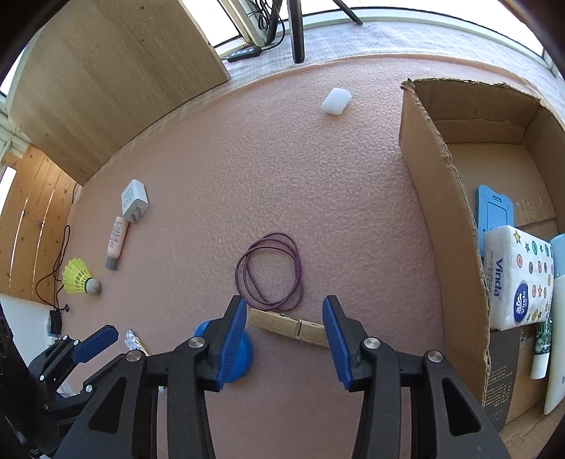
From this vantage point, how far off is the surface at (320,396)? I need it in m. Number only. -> 0.120
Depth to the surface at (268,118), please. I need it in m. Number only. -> 0.199
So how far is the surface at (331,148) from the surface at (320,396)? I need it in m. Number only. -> 0.188
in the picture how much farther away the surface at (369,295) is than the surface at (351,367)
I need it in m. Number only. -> 0.065
